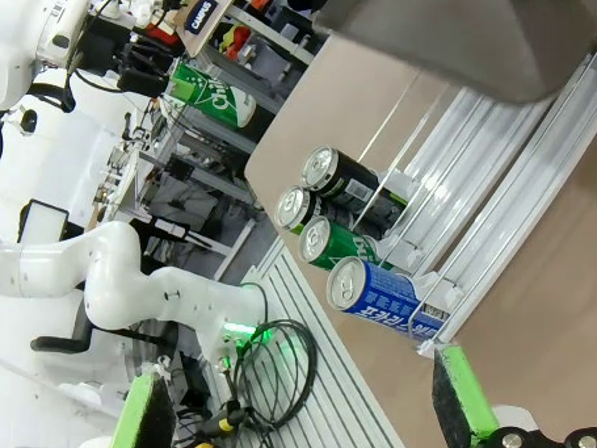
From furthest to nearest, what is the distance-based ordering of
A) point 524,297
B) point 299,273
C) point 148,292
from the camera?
point 299,273 → point 148,292 → point 524,297

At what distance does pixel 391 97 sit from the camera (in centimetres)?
73.5

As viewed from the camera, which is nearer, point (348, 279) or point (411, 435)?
point (348, 279)

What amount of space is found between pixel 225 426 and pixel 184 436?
21.6 cm

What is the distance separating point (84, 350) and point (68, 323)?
31.4 cm

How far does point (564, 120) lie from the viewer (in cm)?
45.0

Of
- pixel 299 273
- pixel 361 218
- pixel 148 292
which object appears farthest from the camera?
pixel 299 273

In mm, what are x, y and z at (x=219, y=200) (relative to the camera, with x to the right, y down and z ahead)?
(-588, -177, 3520)

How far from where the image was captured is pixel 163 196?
134.58 inches

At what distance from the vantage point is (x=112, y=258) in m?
0.88

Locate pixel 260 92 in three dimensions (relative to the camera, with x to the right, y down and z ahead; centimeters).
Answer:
(-23.2, -77.8, 275.4)

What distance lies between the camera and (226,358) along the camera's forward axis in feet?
3.33

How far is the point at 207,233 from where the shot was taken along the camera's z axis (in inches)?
137.47

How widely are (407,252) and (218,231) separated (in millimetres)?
2900

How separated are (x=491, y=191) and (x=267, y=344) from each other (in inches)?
24.80

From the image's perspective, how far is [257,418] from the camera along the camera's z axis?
911 millimetres

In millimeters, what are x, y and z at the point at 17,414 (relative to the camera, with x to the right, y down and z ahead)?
(-1850, 1203, 2544)

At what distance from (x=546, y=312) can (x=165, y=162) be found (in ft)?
8.22

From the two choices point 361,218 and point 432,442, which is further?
point 361,218

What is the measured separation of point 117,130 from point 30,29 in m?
2.99

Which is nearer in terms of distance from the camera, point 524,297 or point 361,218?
point 524,297

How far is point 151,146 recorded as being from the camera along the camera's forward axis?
9.145 feet

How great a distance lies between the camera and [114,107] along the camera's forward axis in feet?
11.02
